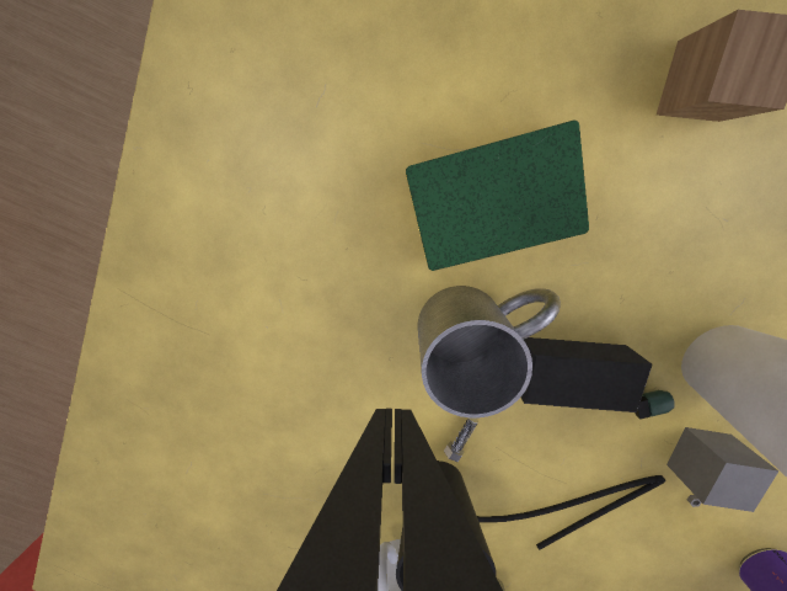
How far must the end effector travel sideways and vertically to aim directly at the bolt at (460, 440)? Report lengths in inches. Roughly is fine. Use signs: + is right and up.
[+2, -5]
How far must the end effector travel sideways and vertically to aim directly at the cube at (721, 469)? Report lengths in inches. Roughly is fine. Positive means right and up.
[+10, -5]
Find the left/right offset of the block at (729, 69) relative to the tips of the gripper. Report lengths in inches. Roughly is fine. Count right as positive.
+7
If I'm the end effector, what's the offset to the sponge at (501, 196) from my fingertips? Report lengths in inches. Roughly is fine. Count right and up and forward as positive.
[+3, +3, +5]
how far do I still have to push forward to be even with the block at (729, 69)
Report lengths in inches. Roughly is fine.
5
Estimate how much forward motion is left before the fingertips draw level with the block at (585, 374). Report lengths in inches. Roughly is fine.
5
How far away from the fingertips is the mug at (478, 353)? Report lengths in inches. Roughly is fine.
7
